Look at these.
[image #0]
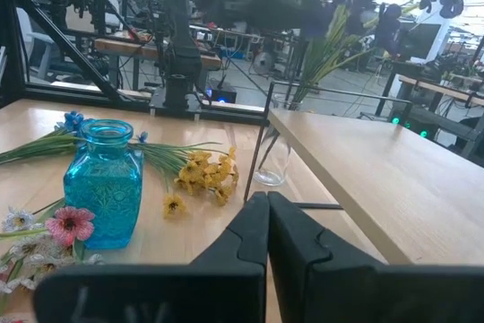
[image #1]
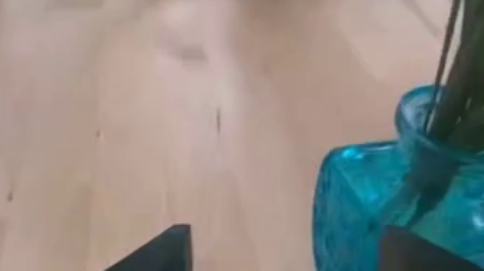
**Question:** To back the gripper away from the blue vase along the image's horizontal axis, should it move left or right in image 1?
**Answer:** Left

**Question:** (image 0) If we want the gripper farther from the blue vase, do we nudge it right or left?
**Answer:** Right

